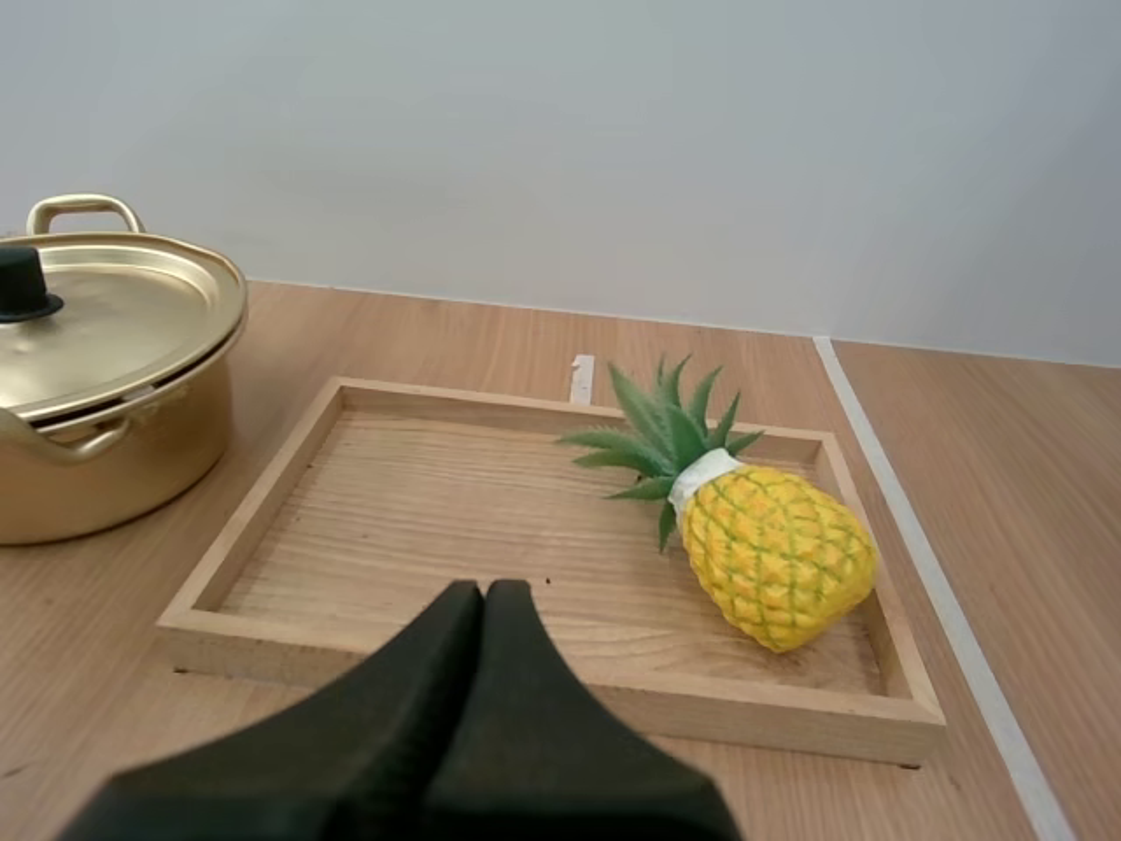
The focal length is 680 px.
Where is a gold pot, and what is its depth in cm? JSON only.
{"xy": [118, 333], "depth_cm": 27.8}
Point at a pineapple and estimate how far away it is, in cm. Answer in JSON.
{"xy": [783, 559], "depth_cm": 22.3}
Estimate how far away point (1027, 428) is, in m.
0.404
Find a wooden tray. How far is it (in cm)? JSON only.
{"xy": [398, 491], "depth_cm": 30.8}
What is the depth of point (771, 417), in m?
0.394
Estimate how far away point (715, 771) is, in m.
0.222
